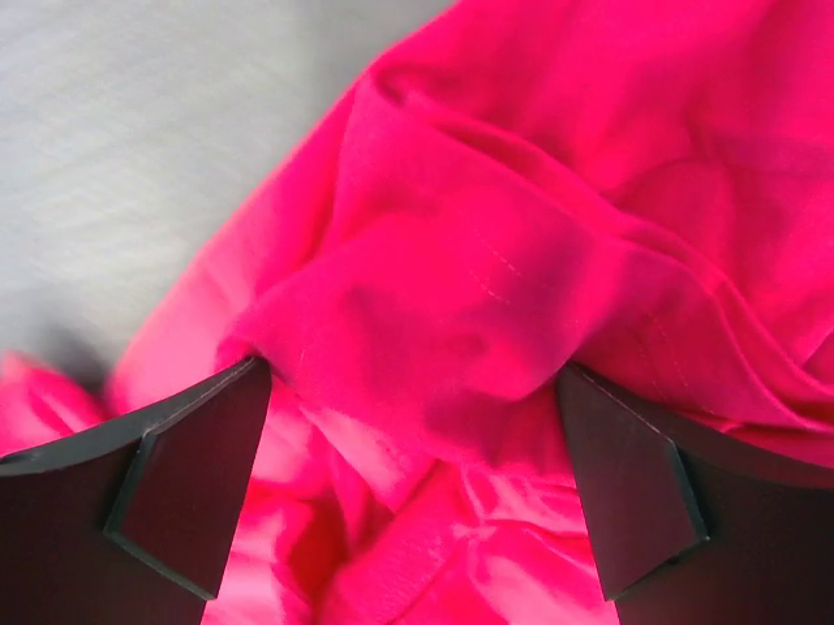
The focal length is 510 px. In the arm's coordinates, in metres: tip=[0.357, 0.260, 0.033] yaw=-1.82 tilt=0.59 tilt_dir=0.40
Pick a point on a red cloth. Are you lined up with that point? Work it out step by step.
Red cloth: pixel (589, 181)
Where the gripper would land: (409, 373)
Error right in the picture: about 0.041 m
Error up in the picture: about 0.055 m
Picture right, in the arm's axes = (cos(yaw), sin(yaw)) = (cos(-1.82), sin(-1.82)) = (-0.247, -0.969)
Picture up, in the arm's axes = (-sin(yaw), cos(yaw)) = (0.969, -0.247)
Move = error right * picture right + error up * picture up = 0.041 * (-0.247, -0.969) + 0.055 * (0.969, -0.247) = (0.043, -0.053) m
Goal = tip + move = (0.357, 0.260) + (0.043, -0.053) = (0.400, 0.207) m
Length of the move = sqrt(0.043^2 + (-0.053)^2) = 0.068 m
Lined up (within 0.02 m)? 0.068 >= 0.02, so no
